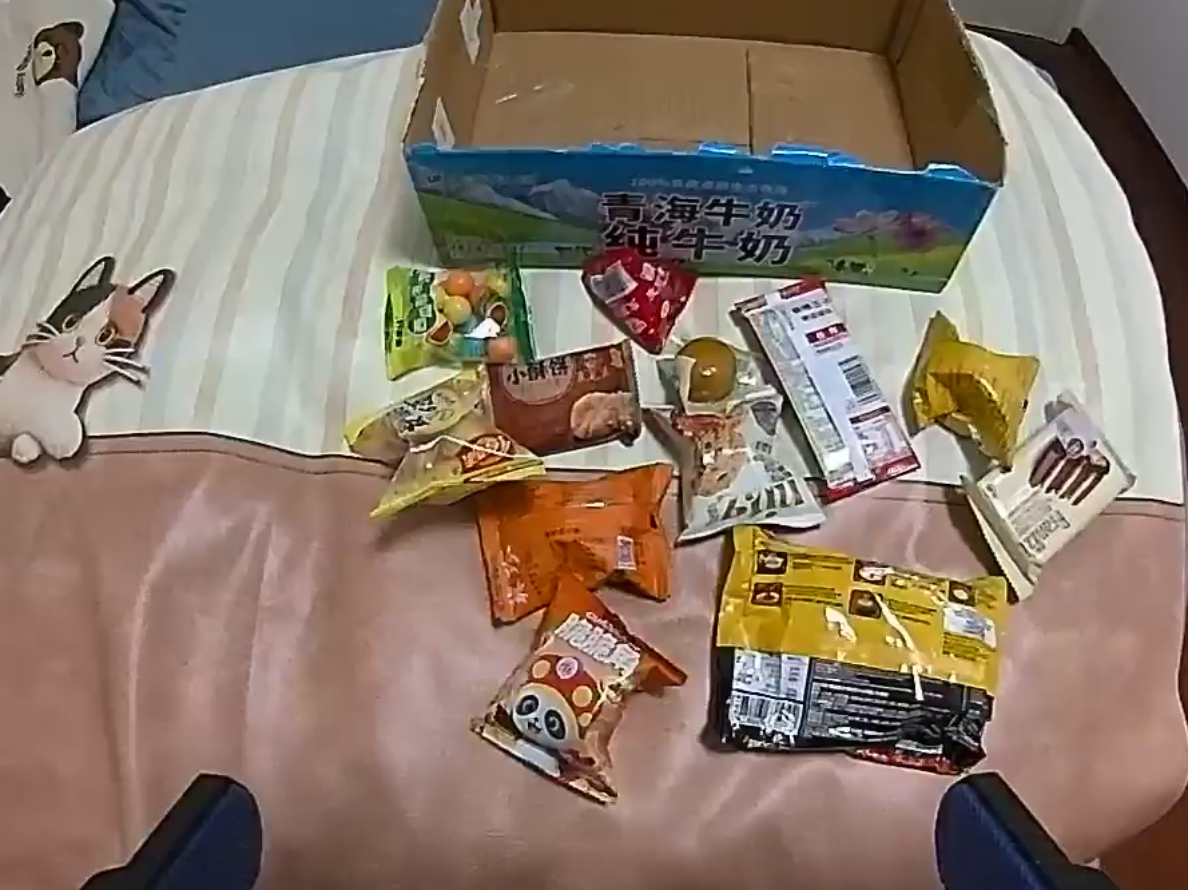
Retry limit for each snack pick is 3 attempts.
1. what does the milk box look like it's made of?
Printed cardboard
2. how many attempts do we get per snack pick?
The limit is 3 attempts per snack pick.
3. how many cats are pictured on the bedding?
Just one
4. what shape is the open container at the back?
It's rectangular.
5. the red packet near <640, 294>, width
The red packet near <640, 294>: about 8.4 centimetres.
